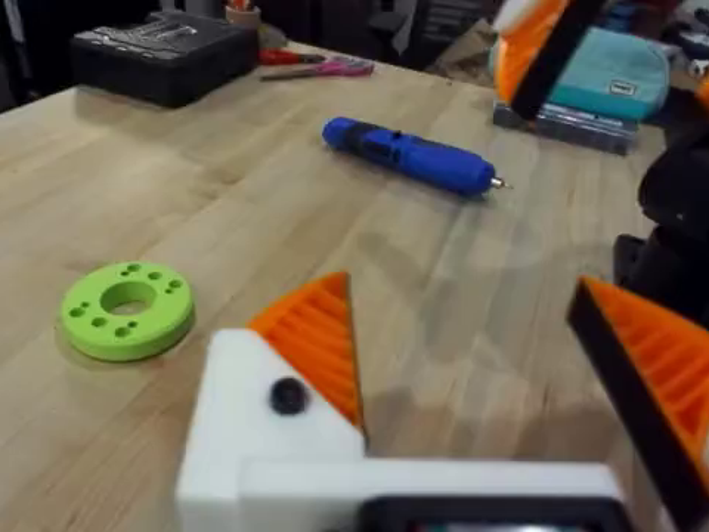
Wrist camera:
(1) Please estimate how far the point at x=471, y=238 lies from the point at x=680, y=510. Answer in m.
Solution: 0.437
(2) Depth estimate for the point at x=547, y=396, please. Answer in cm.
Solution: 38.4
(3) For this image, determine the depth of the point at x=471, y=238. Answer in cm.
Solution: 53.7
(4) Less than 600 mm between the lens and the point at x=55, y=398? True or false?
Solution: True.
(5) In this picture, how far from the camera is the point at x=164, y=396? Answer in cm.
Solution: 34.0
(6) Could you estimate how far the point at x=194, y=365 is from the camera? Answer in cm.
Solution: 36.3
